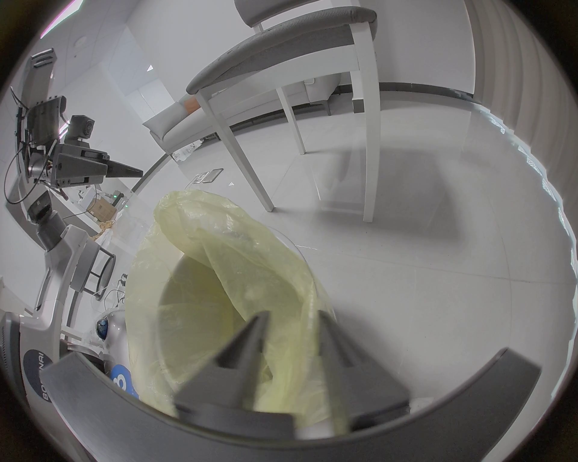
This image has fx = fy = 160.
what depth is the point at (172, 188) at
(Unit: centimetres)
121
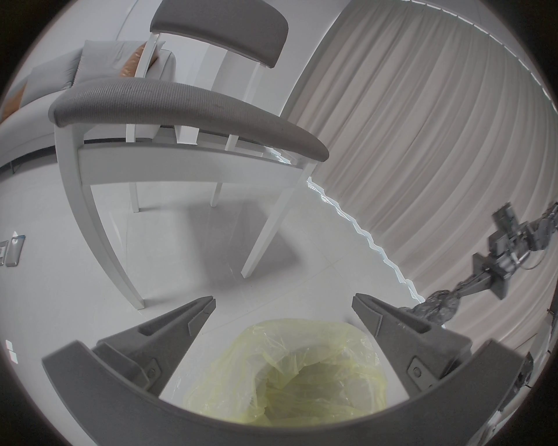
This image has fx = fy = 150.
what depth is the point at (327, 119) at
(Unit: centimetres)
136
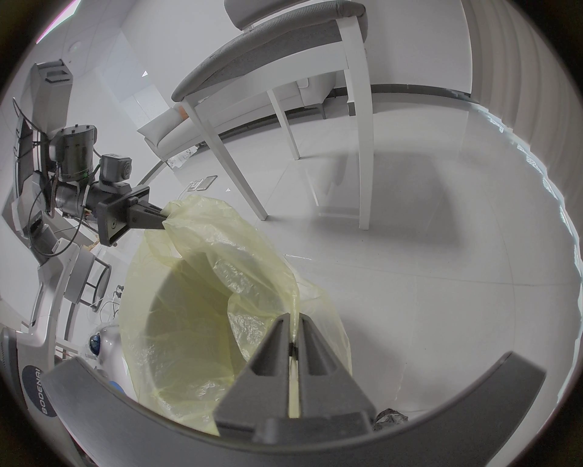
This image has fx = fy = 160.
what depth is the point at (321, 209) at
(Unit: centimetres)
48
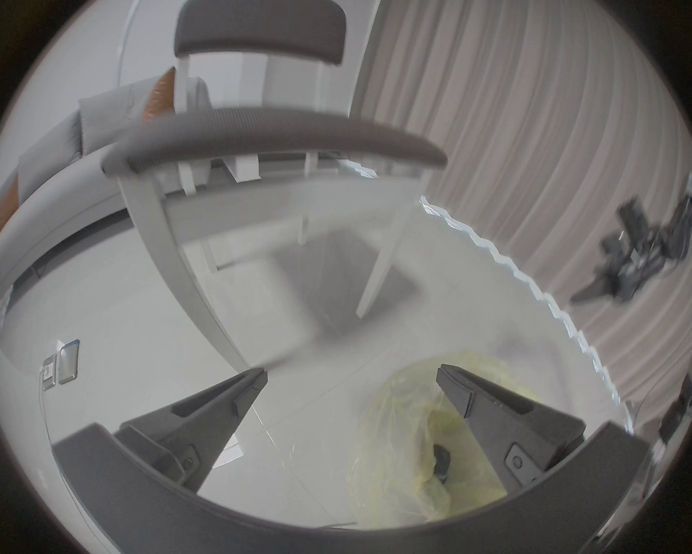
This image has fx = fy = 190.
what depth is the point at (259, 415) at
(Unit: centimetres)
31
